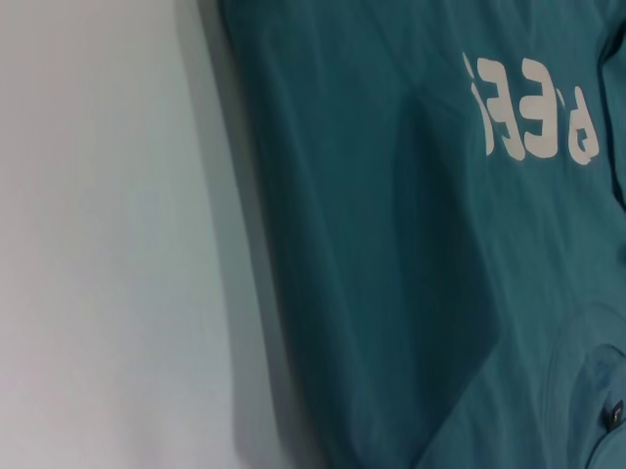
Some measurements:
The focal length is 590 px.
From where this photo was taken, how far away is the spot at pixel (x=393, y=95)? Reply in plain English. The depth of the spot at pixel (x=393, y=95) is 23.6 cm.
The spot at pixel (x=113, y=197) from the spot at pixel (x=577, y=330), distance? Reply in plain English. distance from the spot at pixel (x=113, y=197) to the spot at pixel (x=577, y=330) is roughly 25.9 cm
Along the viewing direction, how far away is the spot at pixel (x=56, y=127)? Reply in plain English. The spot at pixel (x=56, y=127) lies at roughly 14.3 cm from the camera.
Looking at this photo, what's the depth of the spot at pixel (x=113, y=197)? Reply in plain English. Relative to the camera, the spot at pixel (x=113, y=197) sits at a depth of 15.0 cm.
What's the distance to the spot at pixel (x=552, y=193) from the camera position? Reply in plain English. The depth of the spot at pixel (x=552, y=193) is 32.9 cm.
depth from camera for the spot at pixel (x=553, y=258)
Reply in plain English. Relative to the camera, the spot at pixel (x=553, y=258) sits at a depth of 31.2 cm.
